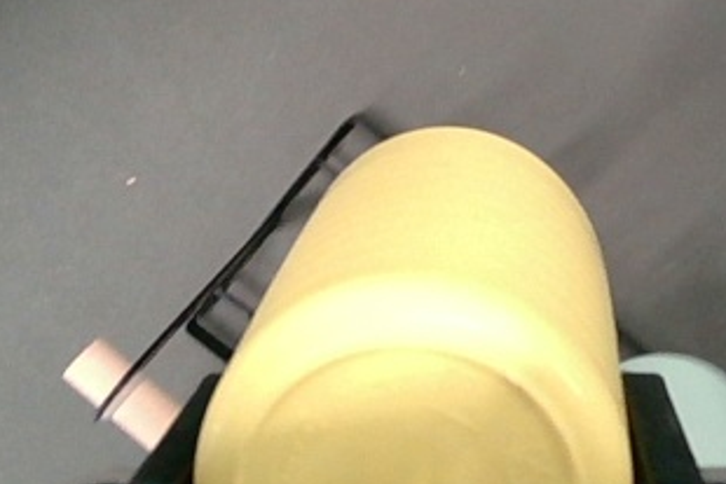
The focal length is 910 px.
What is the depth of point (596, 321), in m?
0.133
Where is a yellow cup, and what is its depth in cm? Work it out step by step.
Location: (413, 450)
Edge pixels: (216, 397), (621, 397)
Size in the image = 621 − 216 = 405 px
Physical size ≈ 5.4 cm
Depth = focal length × physical size / size in the image = 910 × 5.4 / 405 = 12.1 cm
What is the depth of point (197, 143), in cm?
42.0
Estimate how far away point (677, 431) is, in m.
0.135
